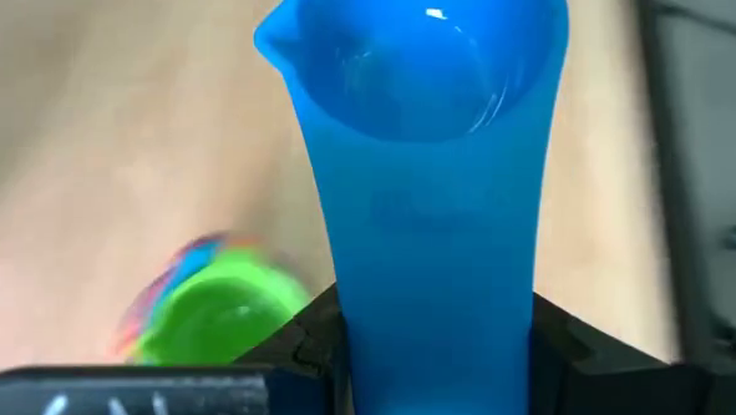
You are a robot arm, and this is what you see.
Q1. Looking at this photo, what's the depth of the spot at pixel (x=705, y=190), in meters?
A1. About 0.337 meters.

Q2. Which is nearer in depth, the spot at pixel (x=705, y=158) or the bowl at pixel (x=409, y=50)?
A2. The bowl at pixel (x=409, y=50).

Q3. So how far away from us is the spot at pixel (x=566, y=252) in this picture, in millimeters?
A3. About 294 millimeters.

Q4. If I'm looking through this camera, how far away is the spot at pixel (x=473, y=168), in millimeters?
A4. About 67 millimeters.

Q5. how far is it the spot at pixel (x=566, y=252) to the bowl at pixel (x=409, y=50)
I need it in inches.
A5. About 9.9 inches.

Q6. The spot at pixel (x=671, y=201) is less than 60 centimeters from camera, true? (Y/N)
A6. Y.

